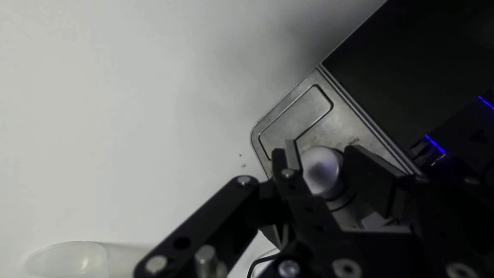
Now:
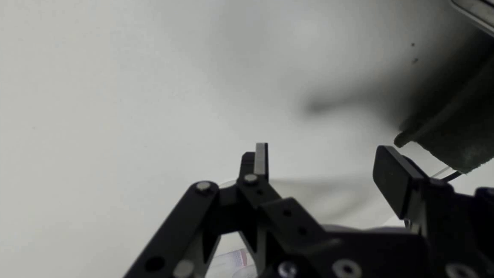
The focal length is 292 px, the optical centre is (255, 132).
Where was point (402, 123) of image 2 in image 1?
hidden
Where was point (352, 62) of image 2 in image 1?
[190, 161]
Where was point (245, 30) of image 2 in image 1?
[90, 127]
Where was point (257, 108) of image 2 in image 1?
[99, 183]
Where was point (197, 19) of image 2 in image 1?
[43, 114]
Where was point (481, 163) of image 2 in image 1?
hidden
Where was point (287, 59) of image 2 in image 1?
[130, 151]
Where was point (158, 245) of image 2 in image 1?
on the gripper
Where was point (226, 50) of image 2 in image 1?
[70, 138]
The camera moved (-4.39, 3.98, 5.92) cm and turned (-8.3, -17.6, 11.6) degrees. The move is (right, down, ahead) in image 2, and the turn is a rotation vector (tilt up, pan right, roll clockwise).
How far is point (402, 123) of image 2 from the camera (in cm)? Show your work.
Match in image 1: hidden, so can't triangulate
Estimated depth ≈ 28.6 cm
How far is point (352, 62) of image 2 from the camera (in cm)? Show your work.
Match in image 1: (190, 161)
Lens distortion: small
With the camera's turn undone = (190, 161) rotated by (8.3, 17.6, -11.6) degrees = (283, 122)
Parallax in x = 283 - 352 = -69 px
Pixels from centre = 283 - 255 = 28 px
Depth = (focal length × move right - pixels from centre × move ahead) / parallax = (292 × (-4.39) - 28 × 5.92) / (-69) = (-1281.88 - 165.76) / (-69) = -1447.64 / (-69) = 21.0 cm
